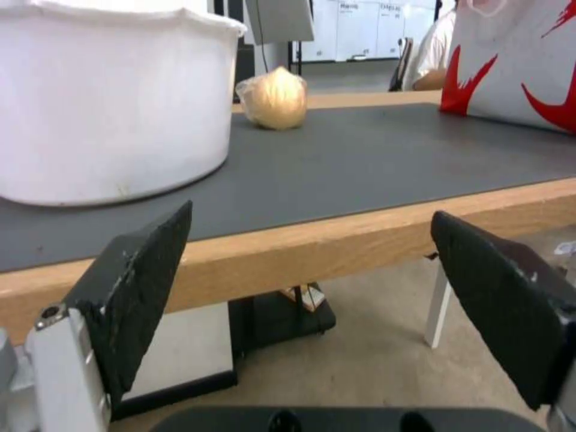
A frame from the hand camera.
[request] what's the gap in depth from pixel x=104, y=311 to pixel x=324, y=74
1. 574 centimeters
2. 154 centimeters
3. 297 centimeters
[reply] 3. 297 centimeters
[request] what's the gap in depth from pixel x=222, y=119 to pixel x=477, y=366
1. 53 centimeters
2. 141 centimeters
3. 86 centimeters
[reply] 3. 86 centimeters
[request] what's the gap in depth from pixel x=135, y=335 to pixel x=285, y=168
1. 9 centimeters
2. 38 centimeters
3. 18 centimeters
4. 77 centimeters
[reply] 3. 18 centimeters
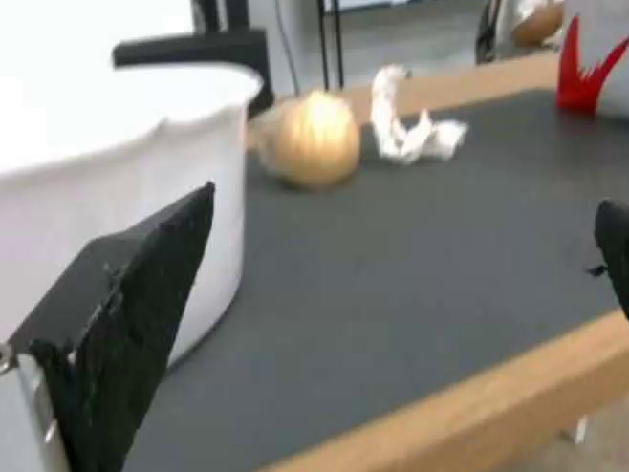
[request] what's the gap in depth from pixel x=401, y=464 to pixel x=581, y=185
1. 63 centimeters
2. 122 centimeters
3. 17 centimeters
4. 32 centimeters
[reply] 3. 17 centimeters
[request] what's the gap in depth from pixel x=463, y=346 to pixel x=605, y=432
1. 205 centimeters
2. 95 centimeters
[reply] 2. 95 centimeters
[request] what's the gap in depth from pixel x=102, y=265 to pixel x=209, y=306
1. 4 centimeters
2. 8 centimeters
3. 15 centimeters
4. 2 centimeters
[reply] 3. 15 centimeters
